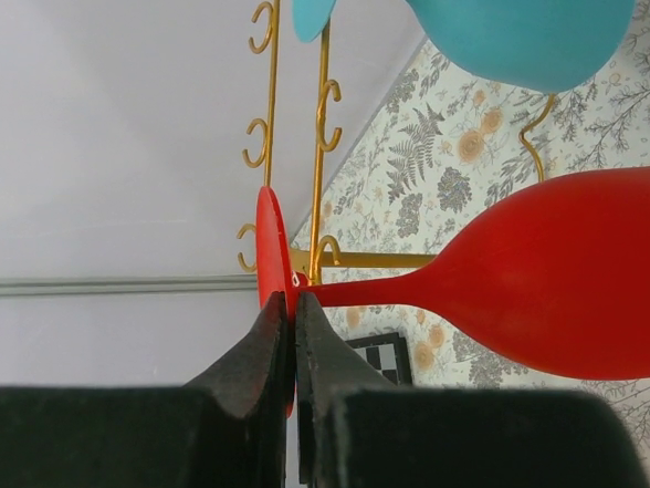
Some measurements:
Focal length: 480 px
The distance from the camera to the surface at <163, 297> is 42 in.
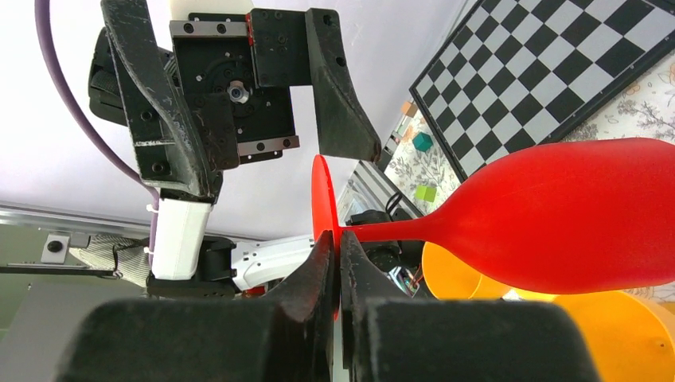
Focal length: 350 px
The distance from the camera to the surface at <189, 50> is 9 in.
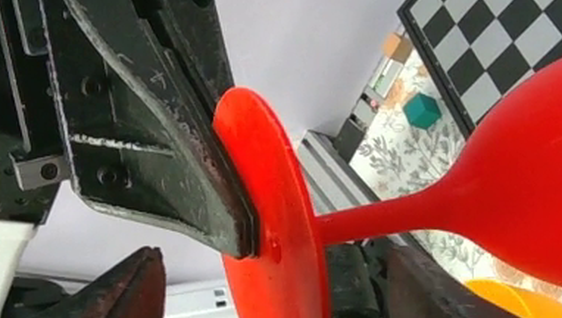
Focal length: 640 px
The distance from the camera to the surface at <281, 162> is 5 in.
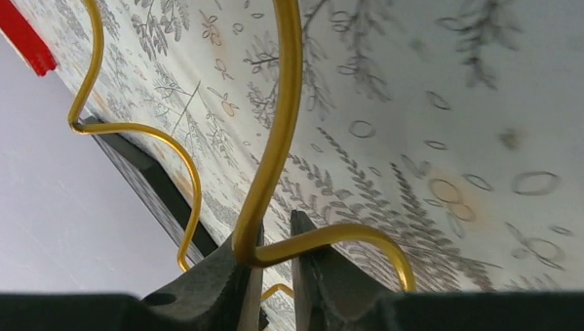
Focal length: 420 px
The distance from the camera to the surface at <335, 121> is 5 in.
